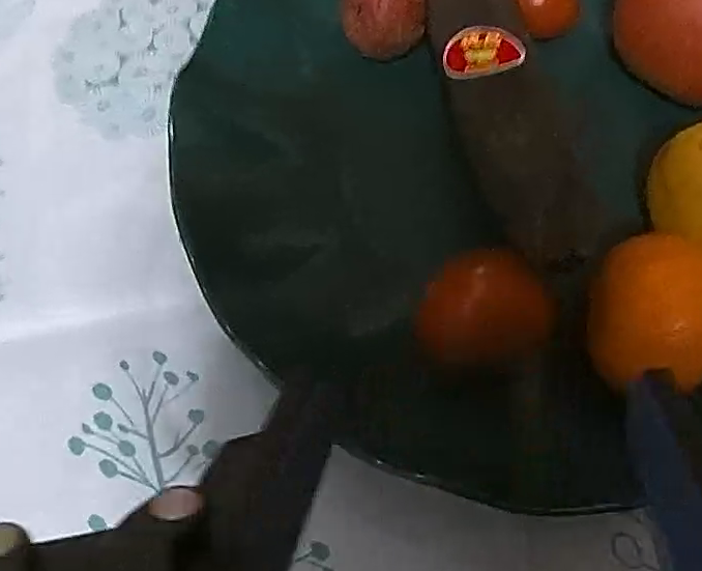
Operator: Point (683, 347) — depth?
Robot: Approximately 144 mm.
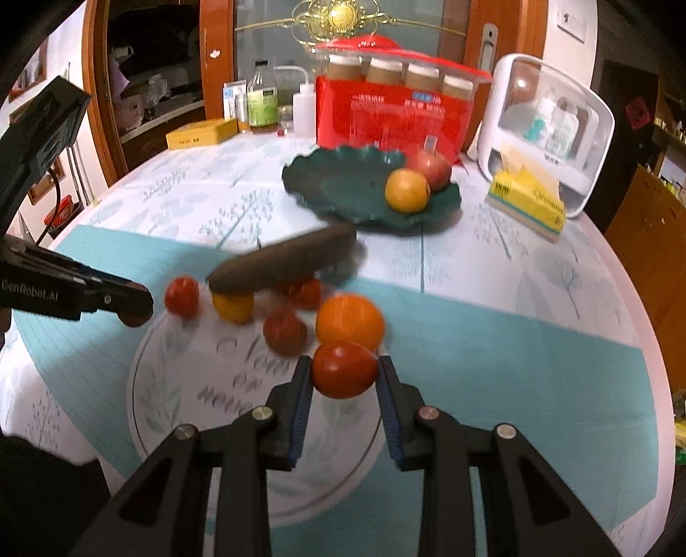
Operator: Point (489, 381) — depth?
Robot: Approximately 172 mm.
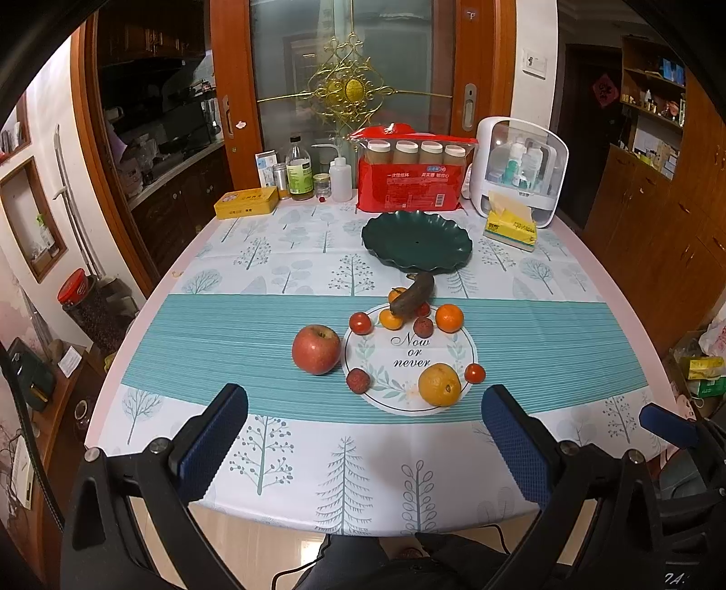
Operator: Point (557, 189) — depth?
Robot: Approximately 588 mm.
